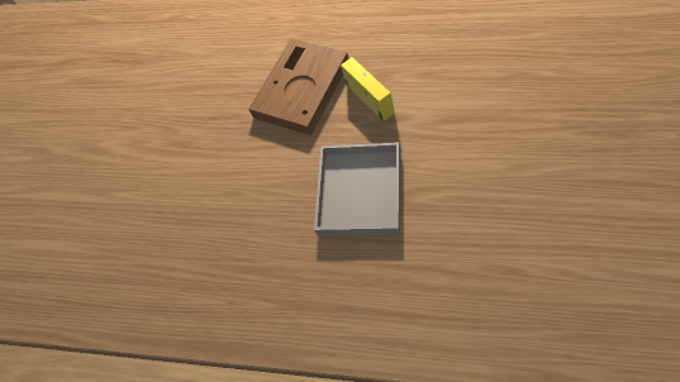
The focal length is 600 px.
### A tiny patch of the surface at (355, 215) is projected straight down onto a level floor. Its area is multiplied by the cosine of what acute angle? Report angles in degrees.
0

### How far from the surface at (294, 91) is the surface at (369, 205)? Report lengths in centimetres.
22.4

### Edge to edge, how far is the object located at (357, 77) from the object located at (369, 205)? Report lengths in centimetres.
5.1

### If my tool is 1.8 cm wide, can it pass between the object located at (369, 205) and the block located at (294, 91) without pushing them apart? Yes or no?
yes

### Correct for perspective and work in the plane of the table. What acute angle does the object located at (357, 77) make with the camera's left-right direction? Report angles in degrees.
53

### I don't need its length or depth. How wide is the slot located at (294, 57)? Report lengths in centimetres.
1.8

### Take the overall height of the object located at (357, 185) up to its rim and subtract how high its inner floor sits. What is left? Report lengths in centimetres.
1.9

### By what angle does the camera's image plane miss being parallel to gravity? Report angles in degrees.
61

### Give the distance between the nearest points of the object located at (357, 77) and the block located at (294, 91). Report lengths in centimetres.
1.4

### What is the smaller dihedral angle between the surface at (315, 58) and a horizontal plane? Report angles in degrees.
0

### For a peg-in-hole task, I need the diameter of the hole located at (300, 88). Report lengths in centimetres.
5.0

